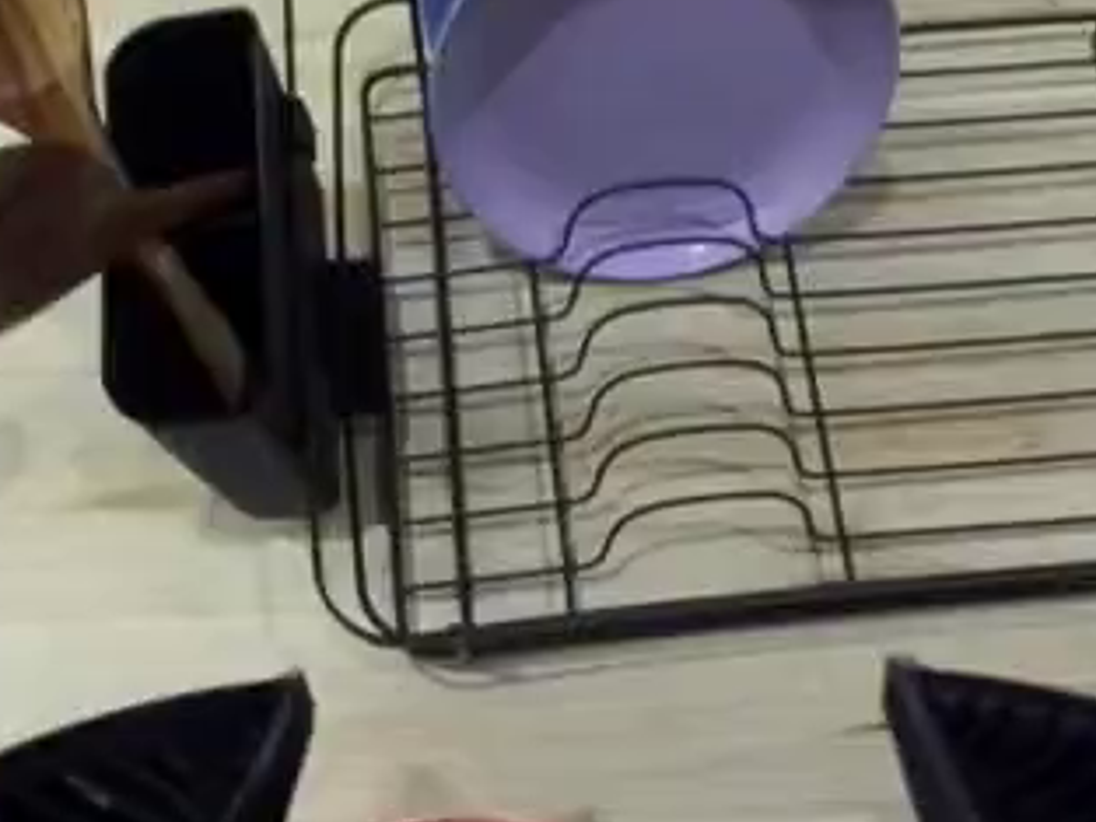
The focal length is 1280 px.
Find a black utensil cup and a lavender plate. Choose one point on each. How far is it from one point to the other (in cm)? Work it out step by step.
Black utensil cup: at (201, 117), depth ~ 47.3 cm
Lavender plate: at (660, 92), depth ~ 48.7 cm
Difference across the image ~ 17.1 cm
Depth difference = 48.7 - 47.3 = 1.4 cm
Distance = sqrt(difference across the image**2 + depth difference**2) = sqrt(17.1**2 + 1.4**2) = 17.2 cm
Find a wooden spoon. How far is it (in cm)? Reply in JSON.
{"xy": [15, 222], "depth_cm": 30.6}
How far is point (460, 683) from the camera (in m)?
0.49
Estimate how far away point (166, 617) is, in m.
0.50
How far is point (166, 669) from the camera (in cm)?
49.2
